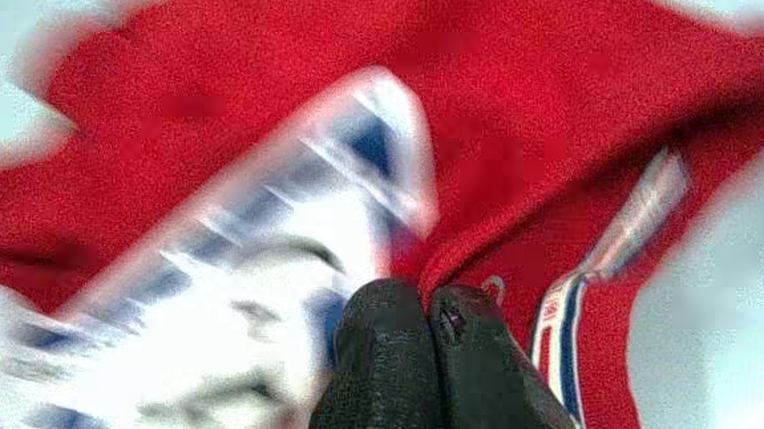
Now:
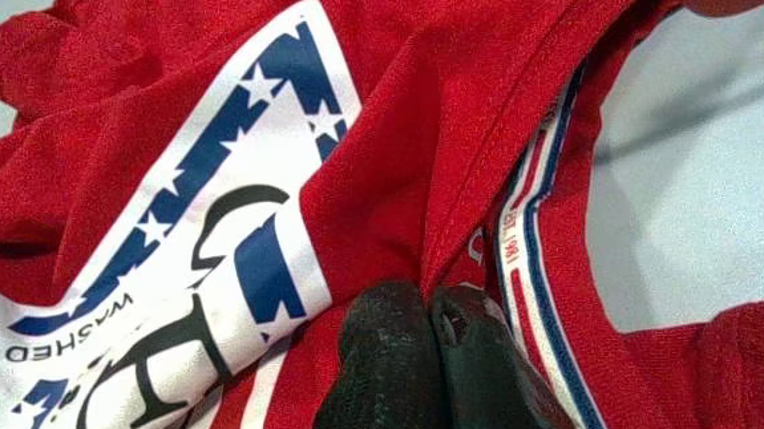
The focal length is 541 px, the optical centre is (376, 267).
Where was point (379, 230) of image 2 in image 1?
hidden
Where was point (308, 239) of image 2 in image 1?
hidden
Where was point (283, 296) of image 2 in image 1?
hidden
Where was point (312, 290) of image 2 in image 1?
hidden
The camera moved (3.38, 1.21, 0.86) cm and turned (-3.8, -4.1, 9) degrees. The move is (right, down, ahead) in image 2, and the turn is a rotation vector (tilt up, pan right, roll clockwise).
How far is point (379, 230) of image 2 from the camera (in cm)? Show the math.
In image 1: hidden, so can't triangulate
Depth ≈ 12.0 cm
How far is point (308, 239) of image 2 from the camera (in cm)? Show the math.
In image 1: hidden, so can't triangulate
Depth ≈ 11.1 cm
